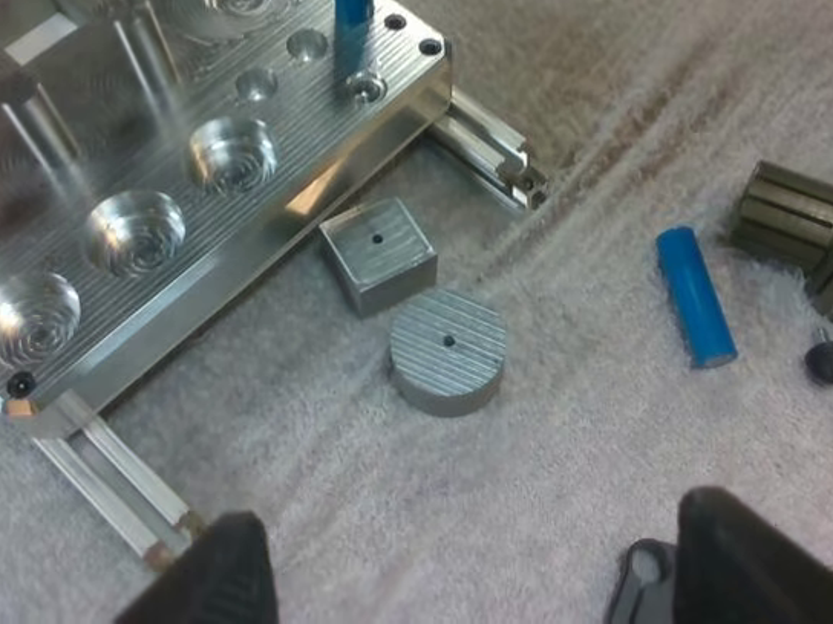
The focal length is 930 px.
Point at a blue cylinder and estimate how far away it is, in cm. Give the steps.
Pixel: (682, 260)
Edges: (671, 230), (718, 365)
Size in pixels = sqrt((718 - 671)^2 + (365 - 230)^2) = 143 px
Actual size ≈ 6.6 cm
Depth = focal length * actual size / size in pixels = 930 * 6.6 / 143 = 42.9 cm
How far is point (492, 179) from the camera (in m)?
0.448
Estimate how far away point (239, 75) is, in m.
0.417
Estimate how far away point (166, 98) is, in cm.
41.1
